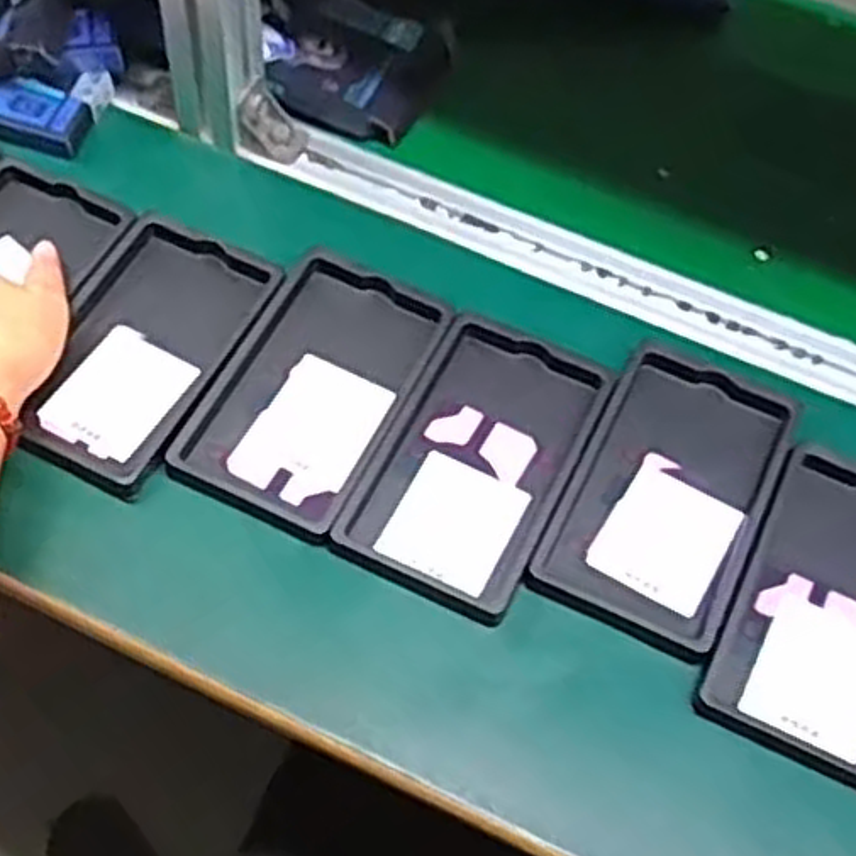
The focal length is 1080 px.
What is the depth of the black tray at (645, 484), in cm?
54.6
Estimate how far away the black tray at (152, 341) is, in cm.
57.3
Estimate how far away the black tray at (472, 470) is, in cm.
55.2
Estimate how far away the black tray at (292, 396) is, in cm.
56.6
